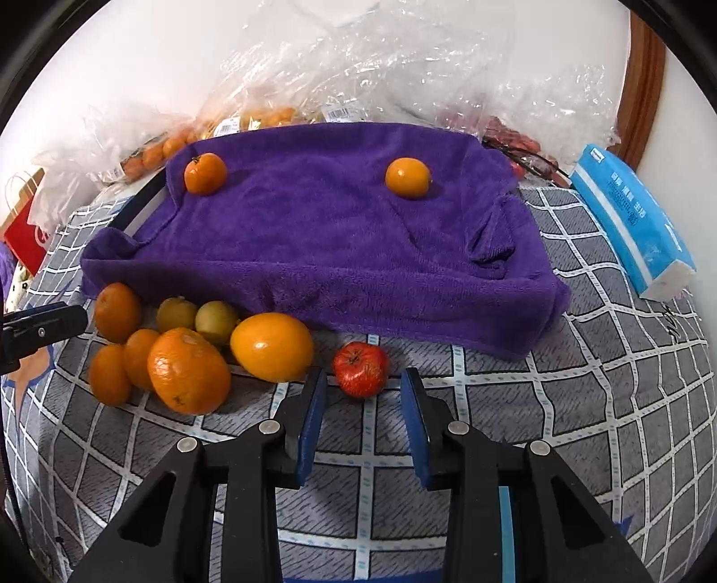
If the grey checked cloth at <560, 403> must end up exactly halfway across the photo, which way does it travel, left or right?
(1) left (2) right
(1) left
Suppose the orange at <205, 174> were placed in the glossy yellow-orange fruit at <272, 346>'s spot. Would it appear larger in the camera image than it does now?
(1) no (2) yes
(2) yes
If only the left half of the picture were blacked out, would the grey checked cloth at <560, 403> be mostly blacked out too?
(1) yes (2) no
(2) no
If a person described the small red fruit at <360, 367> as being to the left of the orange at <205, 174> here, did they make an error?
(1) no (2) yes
(2) yes
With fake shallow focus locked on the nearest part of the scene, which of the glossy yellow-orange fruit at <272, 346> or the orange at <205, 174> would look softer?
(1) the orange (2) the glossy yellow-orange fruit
(1) the orange
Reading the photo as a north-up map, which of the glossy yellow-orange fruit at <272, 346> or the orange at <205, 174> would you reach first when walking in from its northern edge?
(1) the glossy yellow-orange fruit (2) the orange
(2) the orange
